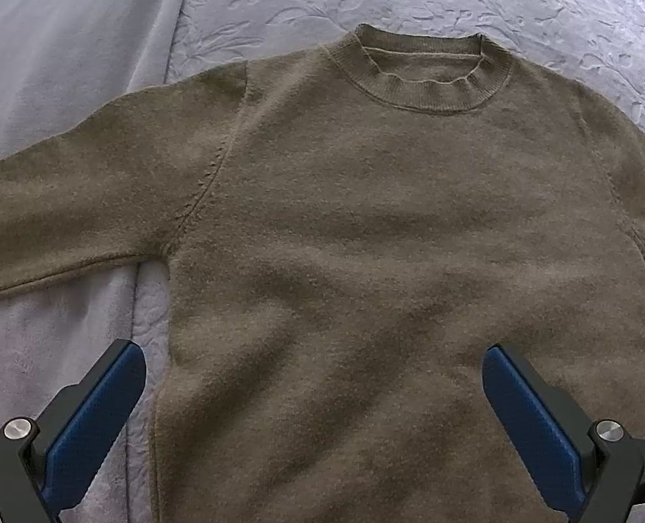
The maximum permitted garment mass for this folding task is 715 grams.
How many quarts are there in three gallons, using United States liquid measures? 12 quarts
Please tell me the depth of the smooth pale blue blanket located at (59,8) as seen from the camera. 33.0 centimeters.
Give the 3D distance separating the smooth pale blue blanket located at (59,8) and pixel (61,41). 7.0 centimeters.
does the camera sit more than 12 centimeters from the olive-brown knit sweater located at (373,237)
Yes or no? Yes.
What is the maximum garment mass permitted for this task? 715 grams
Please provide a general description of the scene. An olive-brown sweater with a round ribbed neckline is spread out on pale greyish-lavender fabric, part of which has a textured, quilted look. Two dark gripper fingers with blue pads extend into view from the lower left and lower right.
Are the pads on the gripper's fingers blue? Yes, the pads on the gripper's fingers are blue.
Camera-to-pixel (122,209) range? 28.8 centimeters.
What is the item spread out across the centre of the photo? It is a brown knit sweater.
